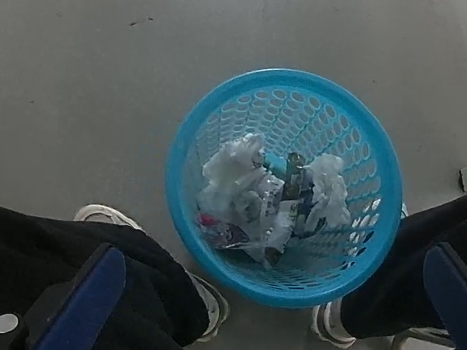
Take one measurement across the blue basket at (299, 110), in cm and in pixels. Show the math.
Real size ≈ 27.2 cm
Edges: (179, 129), (390, 244)
Apparent size = √((390 − 179)² + (244 − 129)²) = 240 px
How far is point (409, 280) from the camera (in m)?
0.40
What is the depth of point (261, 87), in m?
0.44
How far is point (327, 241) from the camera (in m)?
0.52
